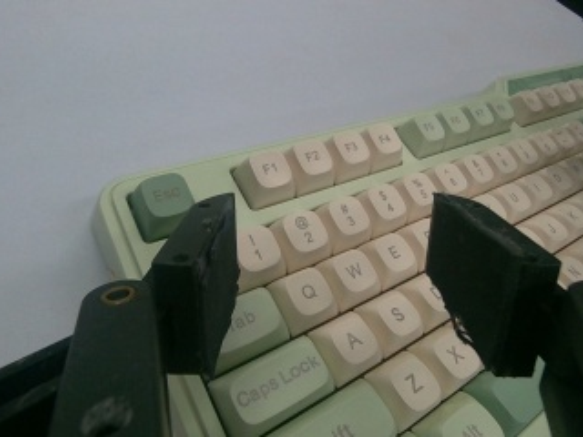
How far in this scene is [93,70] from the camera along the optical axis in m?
0.20

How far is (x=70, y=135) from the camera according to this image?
173 mm

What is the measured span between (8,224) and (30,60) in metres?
0.10

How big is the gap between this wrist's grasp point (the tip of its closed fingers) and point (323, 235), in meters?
0.02

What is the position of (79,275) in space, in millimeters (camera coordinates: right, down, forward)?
(-74, 20, 136)

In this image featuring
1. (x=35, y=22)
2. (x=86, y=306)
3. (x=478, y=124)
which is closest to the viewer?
(x=86, y=306)

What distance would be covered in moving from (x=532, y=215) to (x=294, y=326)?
126 millimetres

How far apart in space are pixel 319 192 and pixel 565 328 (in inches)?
3.71

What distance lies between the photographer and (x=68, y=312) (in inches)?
5.07

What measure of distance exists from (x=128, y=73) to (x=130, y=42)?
30 mm

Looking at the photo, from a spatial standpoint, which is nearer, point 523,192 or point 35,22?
point 523,192

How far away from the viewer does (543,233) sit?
0.16m

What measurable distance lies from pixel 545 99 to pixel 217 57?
0.618 ft

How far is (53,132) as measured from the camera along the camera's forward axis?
172 millimetres

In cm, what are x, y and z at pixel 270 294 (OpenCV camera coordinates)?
(-0.6, 2.2, 11.6)

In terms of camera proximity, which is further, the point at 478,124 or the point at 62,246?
the point at 478,124

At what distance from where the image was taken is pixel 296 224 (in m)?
0.13

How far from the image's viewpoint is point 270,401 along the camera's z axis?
9.8cm

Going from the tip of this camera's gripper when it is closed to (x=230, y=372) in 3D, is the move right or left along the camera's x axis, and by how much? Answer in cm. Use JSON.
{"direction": "left", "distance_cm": 2.7}

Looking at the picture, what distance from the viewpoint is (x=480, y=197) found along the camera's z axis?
163 mm

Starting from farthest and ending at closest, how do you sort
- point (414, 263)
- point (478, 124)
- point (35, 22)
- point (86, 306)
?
point (35, 22) > point (478, 124) > point (414, 263) > point (86, 306)

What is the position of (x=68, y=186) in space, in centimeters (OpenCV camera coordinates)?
(-8.9, -1.3, 15.7)

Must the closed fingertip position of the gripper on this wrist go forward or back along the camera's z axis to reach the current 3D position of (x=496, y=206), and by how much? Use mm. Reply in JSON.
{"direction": "forward", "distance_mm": 49}

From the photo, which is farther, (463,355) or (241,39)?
(241,39)

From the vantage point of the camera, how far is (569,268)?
0.15m

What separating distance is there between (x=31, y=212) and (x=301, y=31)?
21.2 cm

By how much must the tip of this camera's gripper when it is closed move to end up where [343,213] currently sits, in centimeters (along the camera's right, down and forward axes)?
(0.7, -0.8, 2.3)
